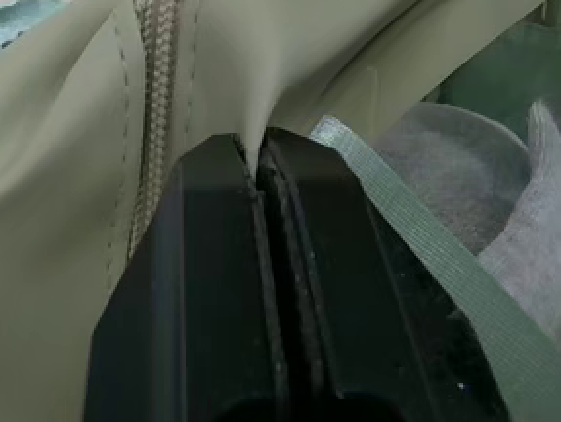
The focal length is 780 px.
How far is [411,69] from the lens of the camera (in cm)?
12.9

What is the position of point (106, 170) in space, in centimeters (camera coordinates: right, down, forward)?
(-2.6, -0.6, 11.4)

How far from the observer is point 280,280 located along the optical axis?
0.235 ft

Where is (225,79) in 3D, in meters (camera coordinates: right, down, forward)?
(-0.008, -0.019, 0.108)

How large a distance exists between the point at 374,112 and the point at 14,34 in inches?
14.66

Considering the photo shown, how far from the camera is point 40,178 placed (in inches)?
4.37

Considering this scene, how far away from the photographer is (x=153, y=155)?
0.372 ft

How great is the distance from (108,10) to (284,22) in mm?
32

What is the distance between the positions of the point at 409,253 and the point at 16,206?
64mm

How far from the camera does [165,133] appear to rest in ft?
0.370

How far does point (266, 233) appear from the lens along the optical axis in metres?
0.075

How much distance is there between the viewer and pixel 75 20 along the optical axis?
12.4 centimetres

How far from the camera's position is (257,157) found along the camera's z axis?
0.090 m

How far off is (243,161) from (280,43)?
0.026 metres

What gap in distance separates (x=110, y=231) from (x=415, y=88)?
0.055 metres

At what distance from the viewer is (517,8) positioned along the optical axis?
0.475 ft

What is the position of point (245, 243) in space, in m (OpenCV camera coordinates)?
(-0.003, 0.003, 0.071)
